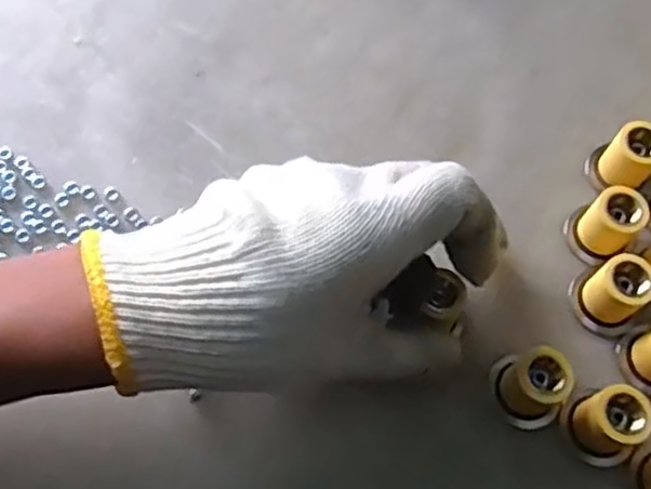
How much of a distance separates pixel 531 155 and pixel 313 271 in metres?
0.168

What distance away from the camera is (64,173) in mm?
355

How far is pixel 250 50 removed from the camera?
0.383 m

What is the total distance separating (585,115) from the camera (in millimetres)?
377

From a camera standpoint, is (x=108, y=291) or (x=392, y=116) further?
(x=392, y=116)

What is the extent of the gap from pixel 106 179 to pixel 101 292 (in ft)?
0.404

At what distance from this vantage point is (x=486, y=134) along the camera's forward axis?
0.373m

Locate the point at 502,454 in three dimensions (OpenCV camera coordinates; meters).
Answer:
(0.074, 0.087, 0.322)

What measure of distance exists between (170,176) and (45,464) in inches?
5.35

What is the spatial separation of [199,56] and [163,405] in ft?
0.585

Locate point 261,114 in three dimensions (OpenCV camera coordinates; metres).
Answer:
(-0.032, -0.065, 0.369)

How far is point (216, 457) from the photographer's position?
304 mm

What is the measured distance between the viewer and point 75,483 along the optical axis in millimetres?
300

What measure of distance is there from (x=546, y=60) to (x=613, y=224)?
11.0 cm

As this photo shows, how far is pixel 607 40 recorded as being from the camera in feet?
1.289

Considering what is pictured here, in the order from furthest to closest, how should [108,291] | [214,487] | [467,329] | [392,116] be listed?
[392,116], [467,329], [214,487], [108,291]

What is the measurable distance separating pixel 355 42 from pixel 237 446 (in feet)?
0.687

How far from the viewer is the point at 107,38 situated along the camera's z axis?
389 mm

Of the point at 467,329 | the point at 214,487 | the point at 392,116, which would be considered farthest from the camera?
the point at 392,116

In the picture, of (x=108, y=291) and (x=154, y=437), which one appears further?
(x=154, y=437)

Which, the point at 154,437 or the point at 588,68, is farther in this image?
the point at 588,68

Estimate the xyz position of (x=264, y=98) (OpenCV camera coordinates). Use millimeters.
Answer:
(-31, -73, 372)

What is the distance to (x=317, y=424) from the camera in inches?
12.20
